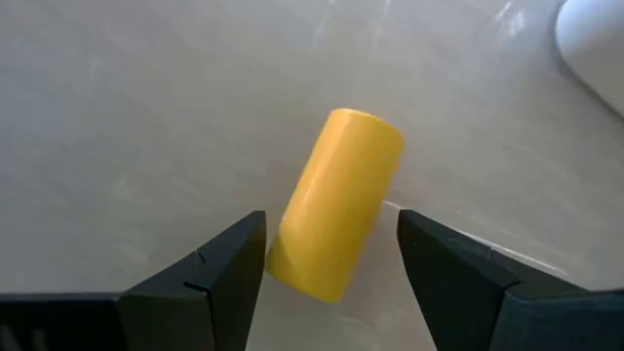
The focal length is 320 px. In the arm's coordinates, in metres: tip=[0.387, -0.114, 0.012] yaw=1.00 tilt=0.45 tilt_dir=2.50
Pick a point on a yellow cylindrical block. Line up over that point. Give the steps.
Yellow cylindrical block: at (335, 199)
Where the gripper would land: (340, 226)
Gap right in the image ≈ -0.003 m
Gap up in the image ≈ 0.010 m
Image right, in the arm's axes = (cos(yaw), sin(yaw)) = (cos(1.00), sin(1.00)) = (0.540, 0.841)
Image up, in the arm's axes = (-sin(yaw), cos(yaw)) = (-0.841, 0.540)
Move = gap right × image right + gap up × image up = -0.003 × (0.540, 0.841) + 0.010 × (-0.841, 0.540) = (-0.010, 0.003) m
New position = tip + move = (0.387, -0.114) + (-0.010, 0.003) = (0.377, -0.111) m
Distance to move = √((-0.010)² + 0.003²) = 0.010 m
Lined up before moving (within 0.02 m)? 0.010 < 0.02, so yes
